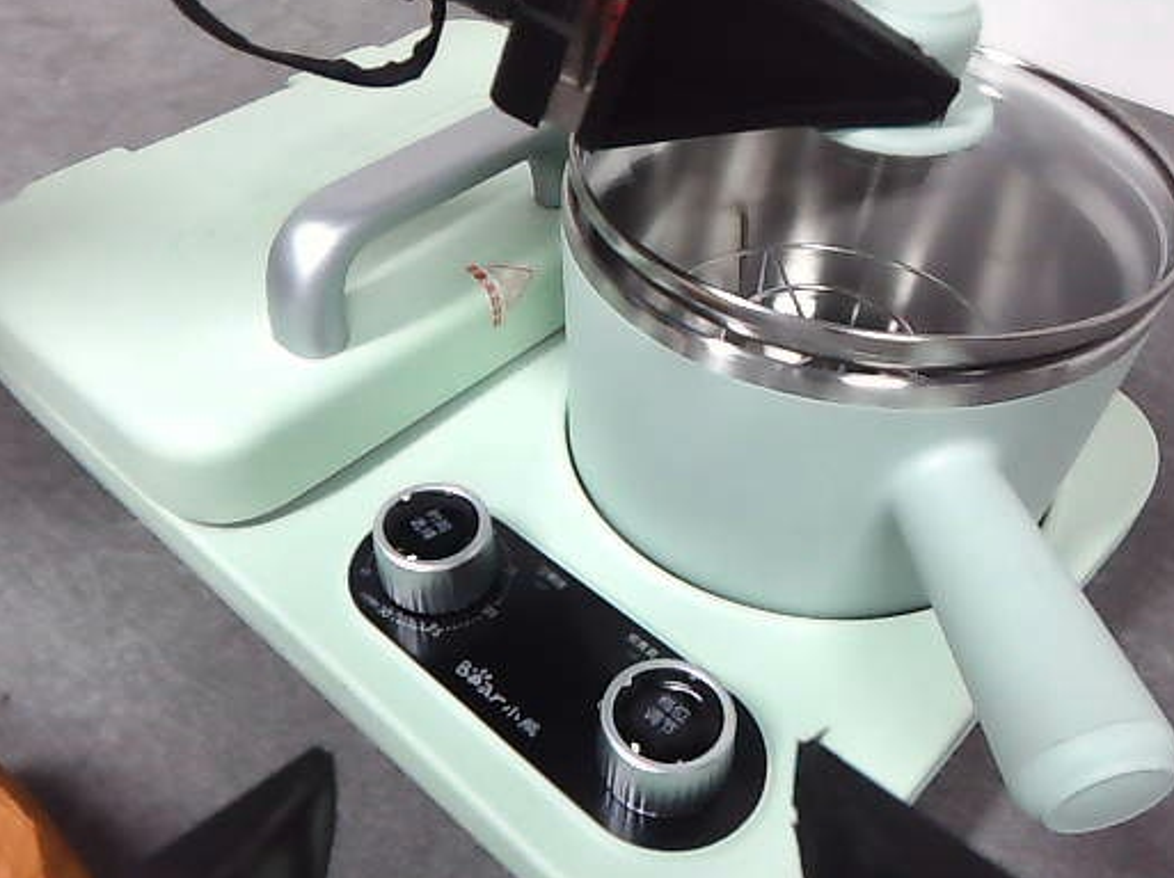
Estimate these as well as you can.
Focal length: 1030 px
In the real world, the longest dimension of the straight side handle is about 8.7 cm.
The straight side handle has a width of 3.0 cm.
